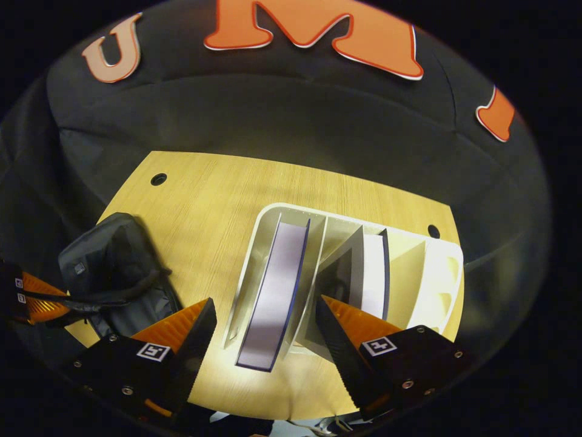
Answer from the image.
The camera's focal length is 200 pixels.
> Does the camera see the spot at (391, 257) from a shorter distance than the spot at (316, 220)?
nope
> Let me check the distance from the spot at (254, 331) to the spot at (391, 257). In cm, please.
Estimated: 27.5cm.
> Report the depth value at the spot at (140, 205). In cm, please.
Close to 44.4cm.
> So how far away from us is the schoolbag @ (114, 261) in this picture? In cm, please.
It's 28.4cm away.
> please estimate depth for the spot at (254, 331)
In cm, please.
About 12.8cm from the camera.
